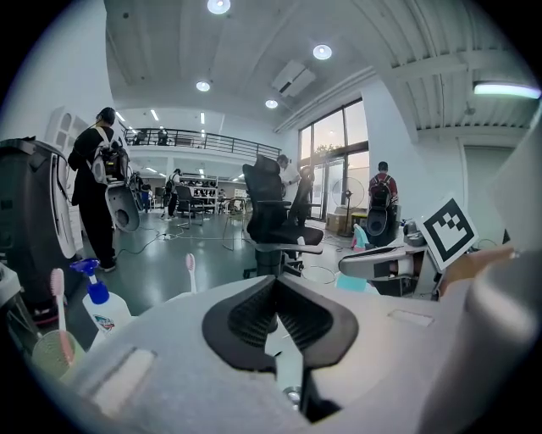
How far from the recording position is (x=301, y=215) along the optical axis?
4.255 feet

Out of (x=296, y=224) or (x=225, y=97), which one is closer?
(x=296, y=224)

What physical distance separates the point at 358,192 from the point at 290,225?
3.195 m

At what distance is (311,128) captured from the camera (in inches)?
189.38

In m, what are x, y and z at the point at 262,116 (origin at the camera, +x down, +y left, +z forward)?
(-4.622, 0.461, 5.210)

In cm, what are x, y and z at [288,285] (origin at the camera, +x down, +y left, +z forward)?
(5.4, -1.2, 8.8)

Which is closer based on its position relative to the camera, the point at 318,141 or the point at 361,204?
the point at 361,204

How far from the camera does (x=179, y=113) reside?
159.82 inches

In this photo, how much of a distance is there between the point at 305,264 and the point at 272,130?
21.714ft

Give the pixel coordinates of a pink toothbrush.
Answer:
(57, 297)

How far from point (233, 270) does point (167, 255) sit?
35.28 inches

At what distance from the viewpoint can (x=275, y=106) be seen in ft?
14.222

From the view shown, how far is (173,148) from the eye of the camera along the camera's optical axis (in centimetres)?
395.2

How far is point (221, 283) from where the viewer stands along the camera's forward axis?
968mm

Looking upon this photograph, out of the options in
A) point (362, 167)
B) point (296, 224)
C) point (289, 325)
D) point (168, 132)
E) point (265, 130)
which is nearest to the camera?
point (289, 325)

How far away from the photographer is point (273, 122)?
5.595 m

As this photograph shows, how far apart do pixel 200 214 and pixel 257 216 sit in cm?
466.7

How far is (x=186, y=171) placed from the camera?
541.2cm
